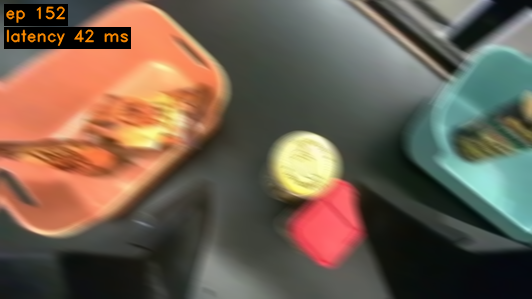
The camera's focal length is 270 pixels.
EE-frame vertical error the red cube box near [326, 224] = down by 3.2 inches
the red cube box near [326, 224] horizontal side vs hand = right
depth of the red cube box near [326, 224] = 8.7 inches
